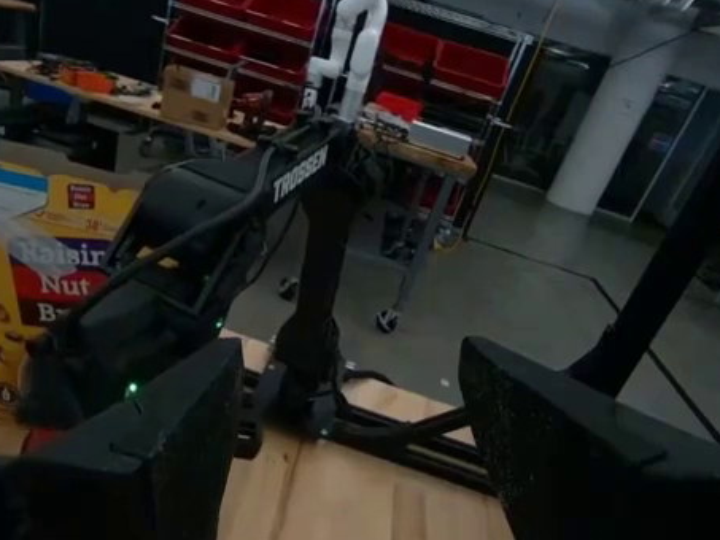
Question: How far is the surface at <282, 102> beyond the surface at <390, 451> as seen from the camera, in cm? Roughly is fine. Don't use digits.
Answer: Two hundred ninety-five centimetres

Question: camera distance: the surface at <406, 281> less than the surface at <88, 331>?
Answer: No

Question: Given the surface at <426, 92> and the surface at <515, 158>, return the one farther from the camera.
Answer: The surface at <515, 158>

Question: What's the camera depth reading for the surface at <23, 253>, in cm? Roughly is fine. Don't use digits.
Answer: Forty-eight centimetres

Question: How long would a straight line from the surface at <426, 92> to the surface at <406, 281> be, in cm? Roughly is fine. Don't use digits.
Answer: One hundred fifty-four centimetres

